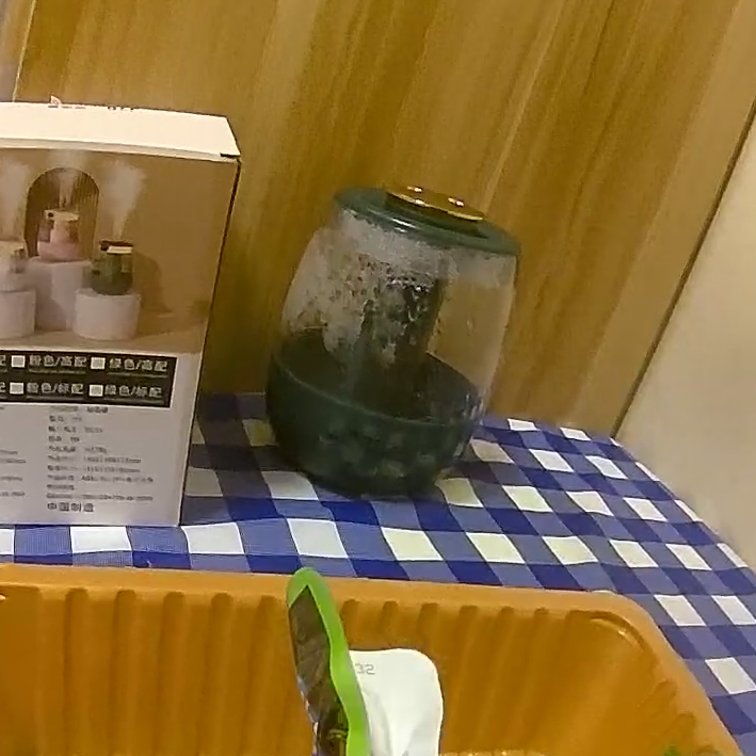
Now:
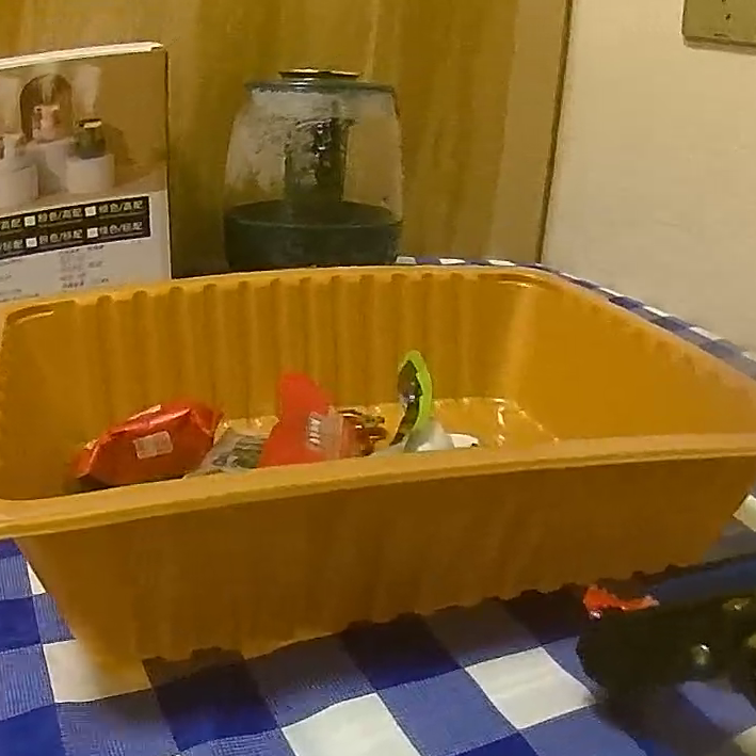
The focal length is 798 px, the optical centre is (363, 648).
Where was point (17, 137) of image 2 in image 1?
[17, 247]
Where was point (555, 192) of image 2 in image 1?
[655, 367]
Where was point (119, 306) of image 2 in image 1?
[97, 608]
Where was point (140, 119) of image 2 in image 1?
[185, 248]
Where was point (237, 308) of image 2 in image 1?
[251, 631]
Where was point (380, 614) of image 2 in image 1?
out of view
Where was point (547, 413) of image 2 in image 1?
out of view
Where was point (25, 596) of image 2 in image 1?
out of view
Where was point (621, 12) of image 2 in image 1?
out of view
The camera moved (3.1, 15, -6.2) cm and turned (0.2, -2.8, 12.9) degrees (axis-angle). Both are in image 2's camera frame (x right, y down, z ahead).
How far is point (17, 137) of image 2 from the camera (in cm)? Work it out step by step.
In image 1: (17, 247)
Lens distortion: too large to triangulate
Depth ≈ 33.1 cm
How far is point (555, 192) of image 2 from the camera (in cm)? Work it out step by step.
In image 1: (655, 367)
Lens distortion: too large to triangulate
Depth ≈ 65.2 cm
